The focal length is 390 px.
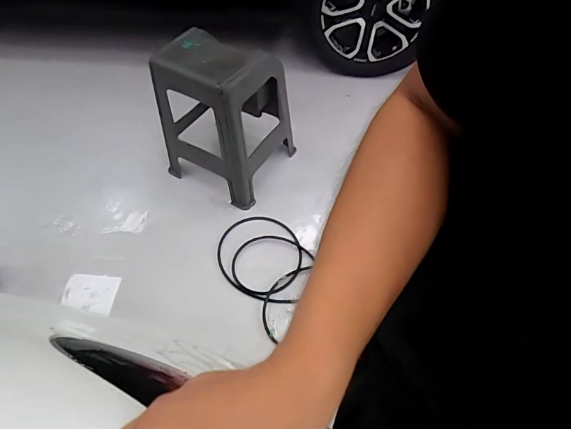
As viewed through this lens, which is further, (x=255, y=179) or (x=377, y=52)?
(x=377, y=52)

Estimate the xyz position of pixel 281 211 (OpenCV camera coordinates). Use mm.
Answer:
(-18, -15, 1855)

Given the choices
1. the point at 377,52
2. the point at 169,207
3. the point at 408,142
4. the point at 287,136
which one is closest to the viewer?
the point at 408,142

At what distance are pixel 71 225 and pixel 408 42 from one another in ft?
6.894

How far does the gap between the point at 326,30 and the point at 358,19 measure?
0.189 metres

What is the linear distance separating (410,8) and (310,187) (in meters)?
1.208

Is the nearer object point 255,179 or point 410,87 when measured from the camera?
point 410,87

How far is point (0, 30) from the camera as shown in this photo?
2244 mm

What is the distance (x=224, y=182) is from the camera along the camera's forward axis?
1.846m

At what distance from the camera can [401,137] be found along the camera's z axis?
295 mm

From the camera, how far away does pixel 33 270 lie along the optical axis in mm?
1705

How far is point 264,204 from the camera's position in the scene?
1847mm

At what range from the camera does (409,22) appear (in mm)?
2292

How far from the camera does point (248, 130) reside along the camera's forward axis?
6.089 ft

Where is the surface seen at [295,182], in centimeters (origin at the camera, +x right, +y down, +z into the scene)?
(5.2, -16.2, 200.4)

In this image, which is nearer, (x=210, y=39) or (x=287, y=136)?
(x=210, y=39)

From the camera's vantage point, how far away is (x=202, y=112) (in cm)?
184.8

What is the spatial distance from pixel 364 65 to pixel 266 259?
4.958ft

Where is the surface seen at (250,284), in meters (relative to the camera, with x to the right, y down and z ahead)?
(-0.140, 0.282, 1.594)

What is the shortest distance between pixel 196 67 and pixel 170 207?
652 mm

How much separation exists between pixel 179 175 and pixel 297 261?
0.770m

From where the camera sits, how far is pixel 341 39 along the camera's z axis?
2.333m

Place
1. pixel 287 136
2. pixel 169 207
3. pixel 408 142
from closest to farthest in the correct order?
pixel 408 142 → pixel 169 207 → pixel 287 136
